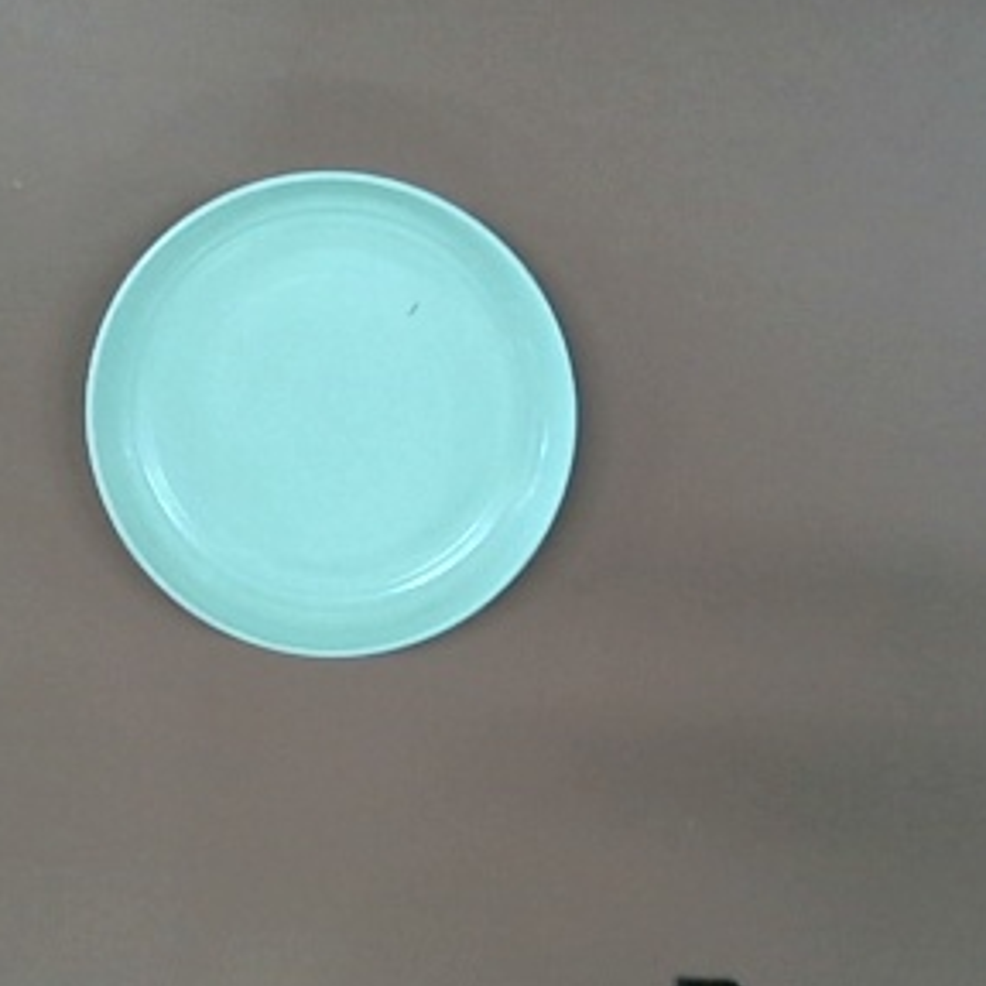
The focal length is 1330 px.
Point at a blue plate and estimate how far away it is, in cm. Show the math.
Location: (330, 398)
Endpoints: (87, 414), (573, 414)
Size in pixels = 573 - 87 = 486 px
Physical size ≈ 19.8 cm
Depth = focal length · physical size / size in pixels = 1330 · 19.8 / 486 = 54.2 cm
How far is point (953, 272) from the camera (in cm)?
54.4
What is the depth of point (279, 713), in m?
0.593
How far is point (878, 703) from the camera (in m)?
0.586
